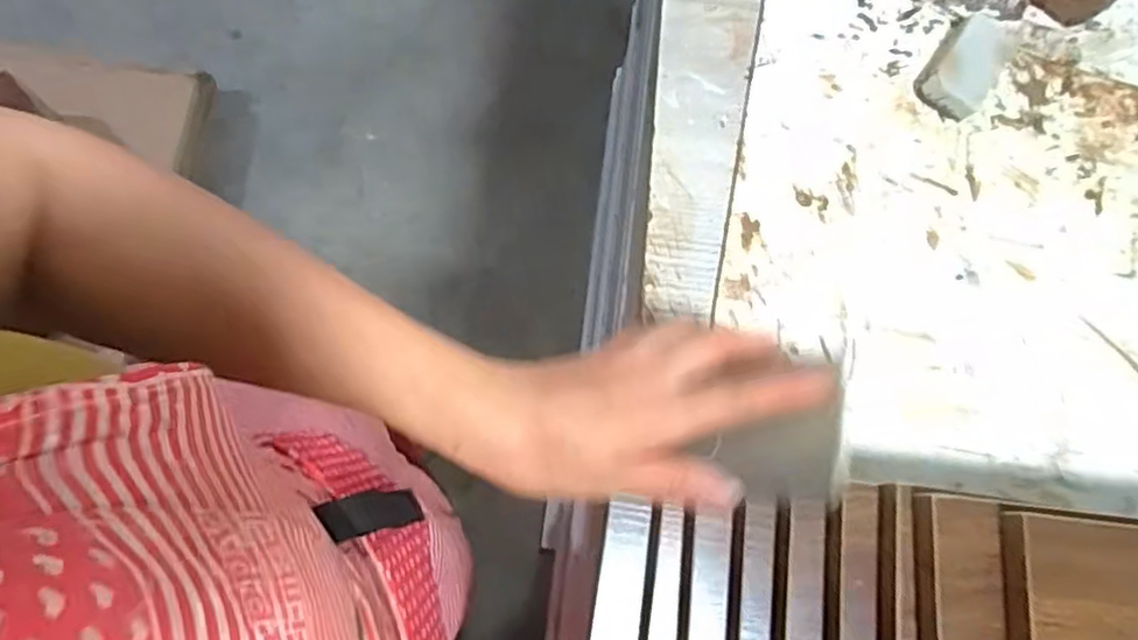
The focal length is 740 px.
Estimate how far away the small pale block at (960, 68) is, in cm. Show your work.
Edges: (998, 19), (937, 113)
Actual span ≈ 7.4 cm
Span in the image = √((998 - 937)² + (113 - 19)²) = 112 px
Distance = focal length · actual span / span in the image = 740 · 7.4 / 112 = 48.9 cm
